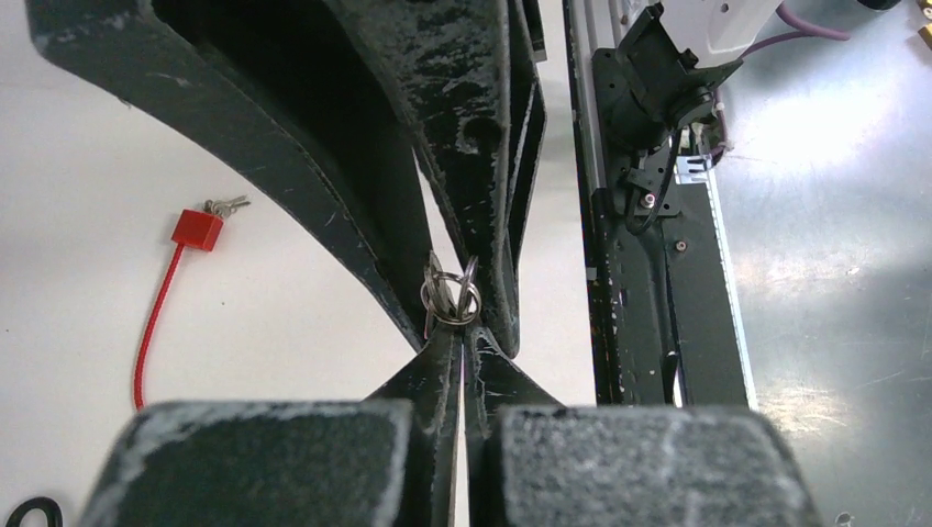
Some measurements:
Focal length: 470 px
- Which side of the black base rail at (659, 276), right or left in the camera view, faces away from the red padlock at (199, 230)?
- Right
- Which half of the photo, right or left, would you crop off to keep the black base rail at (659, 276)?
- Left
